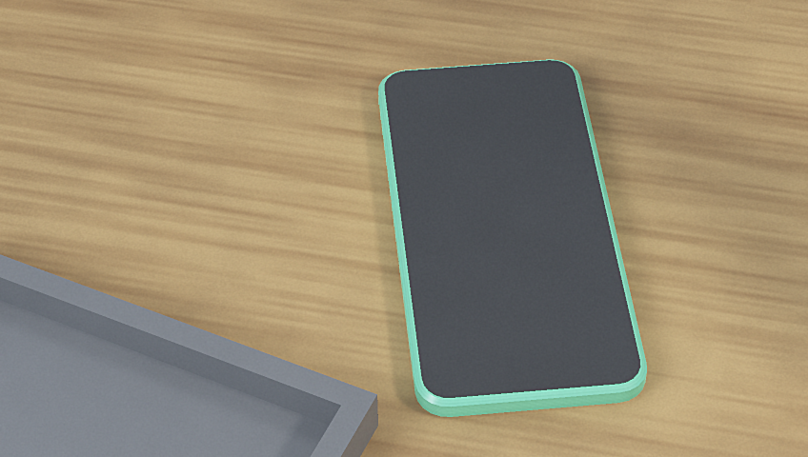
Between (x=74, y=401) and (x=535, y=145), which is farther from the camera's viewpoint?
(x=535, y=145)

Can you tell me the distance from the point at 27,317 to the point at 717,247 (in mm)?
216

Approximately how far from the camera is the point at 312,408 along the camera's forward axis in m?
0.537

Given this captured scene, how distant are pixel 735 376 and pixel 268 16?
21.8 centimetres

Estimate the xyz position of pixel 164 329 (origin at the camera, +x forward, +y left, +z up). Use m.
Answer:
(0.548, 0.071, -0.030)

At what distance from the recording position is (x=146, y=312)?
1.811ft

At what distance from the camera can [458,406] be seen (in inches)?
21.21

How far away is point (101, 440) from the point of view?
0.536 m

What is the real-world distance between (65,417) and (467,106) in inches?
6.76

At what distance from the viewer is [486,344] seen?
552mm

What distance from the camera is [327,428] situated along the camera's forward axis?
0.523m

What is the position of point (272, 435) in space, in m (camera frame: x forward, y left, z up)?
(0.537, 0.038, -0.060)

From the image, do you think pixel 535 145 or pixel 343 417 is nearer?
pixel 343 417

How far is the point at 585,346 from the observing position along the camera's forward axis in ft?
1.808

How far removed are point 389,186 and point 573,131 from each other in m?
0.063

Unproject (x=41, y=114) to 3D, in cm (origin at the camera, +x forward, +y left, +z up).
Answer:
(63.0, 12.3, 3.9)

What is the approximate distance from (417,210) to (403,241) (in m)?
0.013

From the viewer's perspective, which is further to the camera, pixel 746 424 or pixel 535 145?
pixel 535 145

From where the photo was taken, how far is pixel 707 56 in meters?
0.646

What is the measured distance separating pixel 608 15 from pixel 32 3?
0.676ft

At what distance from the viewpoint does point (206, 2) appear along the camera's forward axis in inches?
26.26
